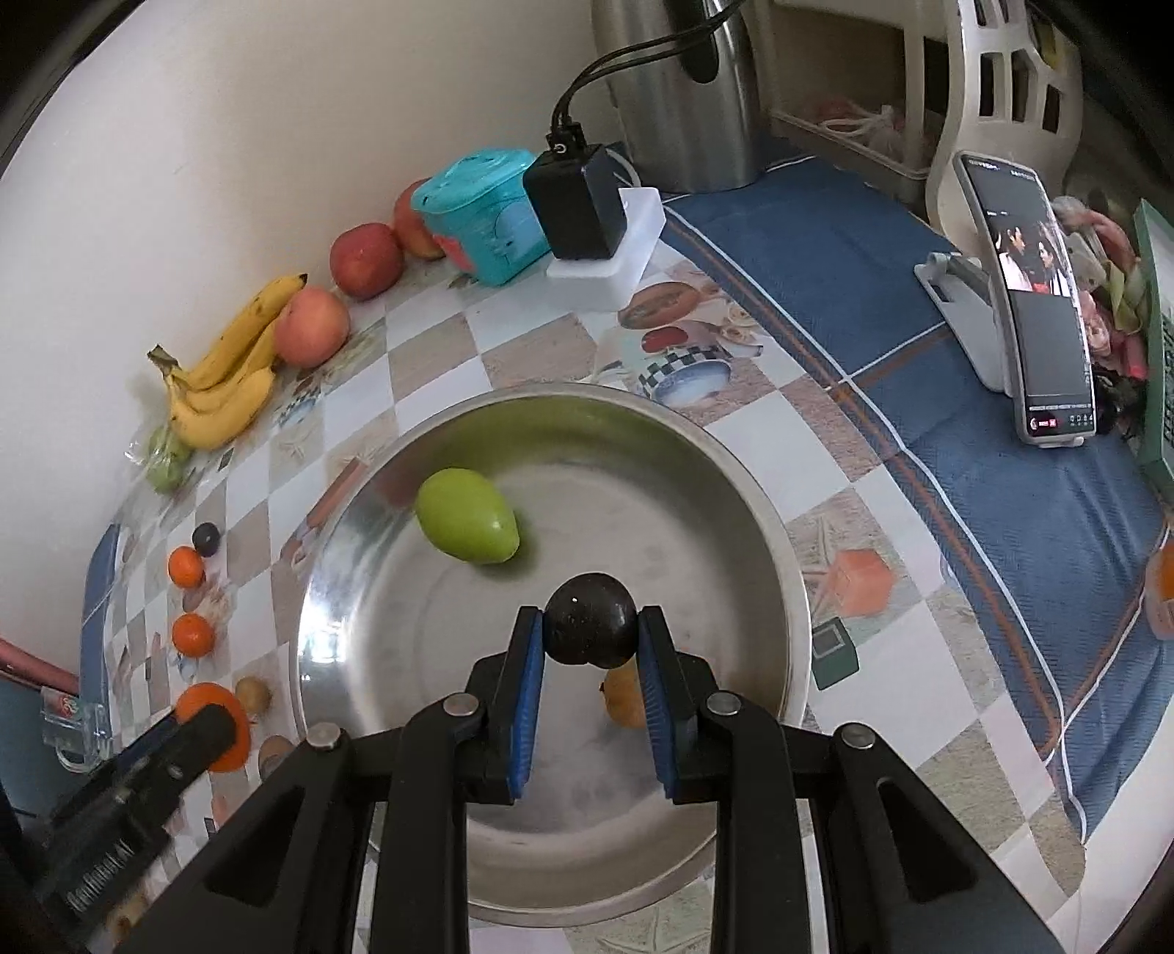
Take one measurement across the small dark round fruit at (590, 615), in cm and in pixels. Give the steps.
Actual size ≈ 2.5 cm
Edge pixels: (588, 665), (592, 572)
Size in pixels = √((592 − 588)² + (665 − 572)²) = 93 px
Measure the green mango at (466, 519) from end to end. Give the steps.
Actual size ≈ 5.1 cm
Edge pixels: (436, 472), (495, 564)
Size in pixels = √((495 − 436)² + (564 − 472)²) = 109 px
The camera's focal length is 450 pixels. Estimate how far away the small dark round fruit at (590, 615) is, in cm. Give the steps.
Distance = focal length × actual size / size in pixels = 450 × 2.5 / 93 = 12.1 cm
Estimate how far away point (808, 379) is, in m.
0.205
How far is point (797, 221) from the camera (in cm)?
26.1
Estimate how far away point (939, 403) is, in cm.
17.9
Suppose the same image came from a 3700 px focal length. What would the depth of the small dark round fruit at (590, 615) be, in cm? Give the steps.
Distance = focal length × actual size / size in pixels = 3700 × 2.5 / 93 = 99.5 cm
